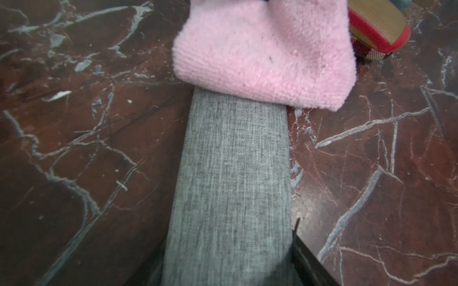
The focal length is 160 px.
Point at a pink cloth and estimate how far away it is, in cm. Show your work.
Pixel: (256, 50)
Edge pixels: (173, 55), (353, 55)
Size in pixels = 353 − 173 = 180 px
Physical size ≈ 10.7 cm
Depth = focal length × physical size / size in pixels = 160 × 10.7 / 180 = 9.5 cm
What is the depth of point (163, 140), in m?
0.12
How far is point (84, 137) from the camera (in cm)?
11.0
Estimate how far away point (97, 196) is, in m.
0.10
